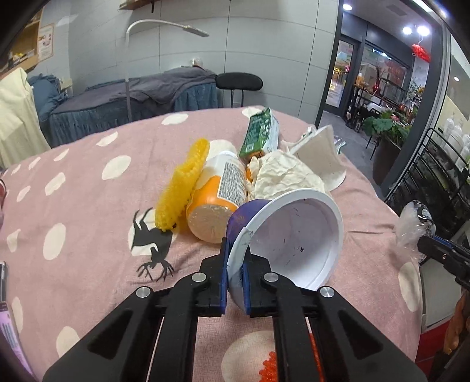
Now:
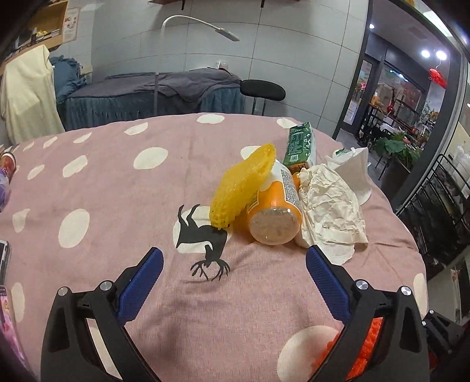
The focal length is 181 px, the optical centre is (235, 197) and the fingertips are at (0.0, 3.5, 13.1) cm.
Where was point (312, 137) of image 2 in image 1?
[273, 123]
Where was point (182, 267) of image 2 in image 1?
[130, 269]
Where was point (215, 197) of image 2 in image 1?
[158, 199]
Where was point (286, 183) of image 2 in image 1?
[226, 176]
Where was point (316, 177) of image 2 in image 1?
[267, 165]
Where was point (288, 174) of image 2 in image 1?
[234, 166]
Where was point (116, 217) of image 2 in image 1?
[85, 228]
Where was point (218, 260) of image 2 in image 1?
[163, 261]
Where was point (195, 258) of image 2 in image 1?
[141, 260]
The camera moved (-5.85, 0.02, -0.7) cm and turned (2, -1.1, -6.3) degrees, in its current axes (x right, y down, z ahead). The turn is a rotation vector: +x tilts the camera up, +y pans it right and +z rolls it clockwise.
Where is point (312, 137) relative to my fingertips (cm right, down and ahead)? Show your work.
Same point in image 1: (273, 123)
Lens distortion: too large to triangulate
Estimated depth ≈ 29.9 cm
Right of the camera ≈ 14.2 cm
Down from the camera ≈ -11.0 cm
From the fingertips = (right, down, depth) − fingertips = (14.2, -11.0, 29.9) − (0.0, 3.5, 13.1) = (14.2, -14.5, 16.8) cm
Between the fingers? no
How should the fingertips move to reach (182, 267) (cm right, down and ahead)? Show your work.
Same point in image 1: (130, 269)
Lens distortion: too large to triangulate
Estimated depth ≈ 15.5 cm
Right of the camera ≈ -5.0 cm
Down from the camera ≈ 6.6 cm
From the fingertips = (right, down, depth) − fingertips = (-5.0, 6.6, 15.5) − (0.0, 3.5, 13.1) = (-5.0, 3.1, 2.4) cm
Between the fingers? no
